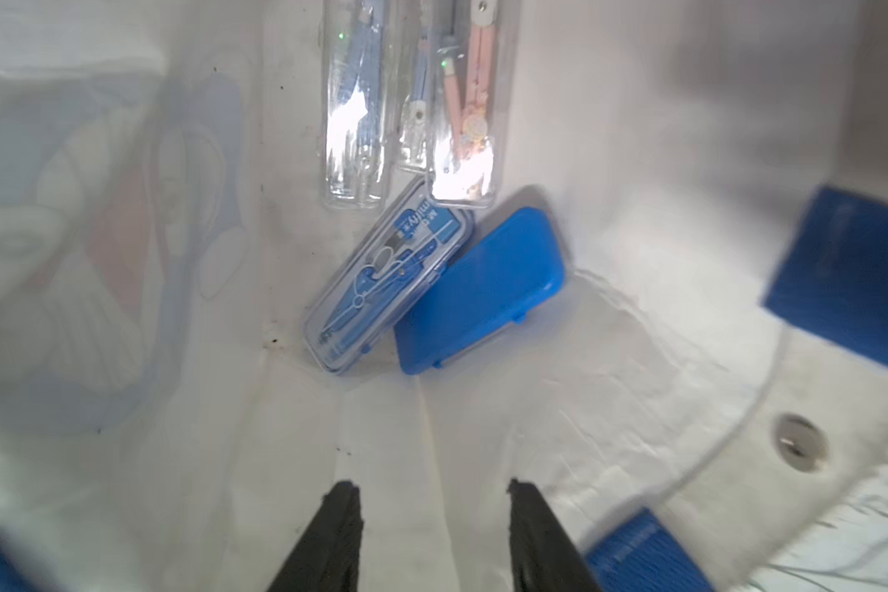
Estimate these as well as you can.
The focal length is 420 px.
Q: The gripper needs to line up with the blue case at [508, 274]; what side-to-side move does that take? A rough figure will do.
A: 4 centimeters to the right.
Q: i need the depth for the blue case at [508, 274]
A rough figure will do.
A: 24 centimeters.
